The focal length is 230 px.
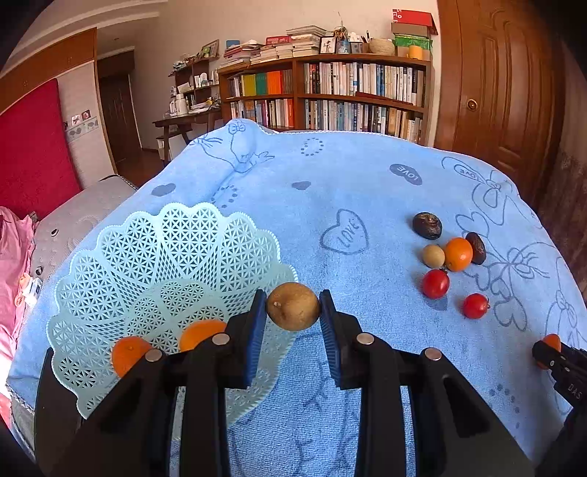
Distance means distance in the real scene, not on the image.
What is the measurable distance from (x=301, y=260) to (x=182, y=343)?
0.466 feet

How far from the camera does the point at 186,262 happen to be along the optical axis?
21.8 cm

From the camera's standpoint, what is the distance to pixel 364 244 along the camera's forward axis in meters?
0.249

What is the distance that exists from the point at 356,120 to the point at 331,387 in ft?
4.529

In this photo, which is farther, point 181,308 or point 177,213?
point 177,213

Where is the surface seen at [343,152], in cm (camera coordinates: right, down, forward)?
(11.2, -18.7, 44.3)

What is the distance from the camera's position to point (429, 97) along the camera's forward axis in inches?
32.41

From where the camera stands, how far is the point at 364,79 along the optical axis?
99.6 centimetres

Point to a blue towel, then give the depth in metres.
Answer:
[367,206], 0.303 metres

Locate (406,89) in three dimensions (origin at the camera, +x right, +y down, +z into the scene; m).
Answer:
(0.614, -0.800, 0.885)

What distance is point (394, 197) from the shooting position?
12.64 inches

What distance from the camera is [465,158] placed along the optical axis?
0.430m

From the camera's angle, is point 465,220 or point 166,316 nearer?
point 166,316

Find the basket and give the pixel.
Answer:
(110,257)

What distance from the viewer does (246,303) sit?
0.186 m

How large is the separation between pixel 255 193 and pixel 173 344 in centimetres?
23.6

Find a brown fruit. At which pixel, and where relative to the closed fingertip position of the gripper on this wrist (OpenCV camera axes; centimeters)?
[292, 306], offset (0.1, -0.3, -2.6)

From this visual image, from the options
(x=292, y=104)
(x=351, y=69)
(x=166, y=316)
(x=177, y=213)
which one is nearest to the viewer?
(x=166, y=316)

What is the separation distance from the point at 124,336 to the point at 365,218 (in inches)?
12.09

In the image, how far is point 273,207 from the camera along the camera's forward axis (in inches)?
11.89
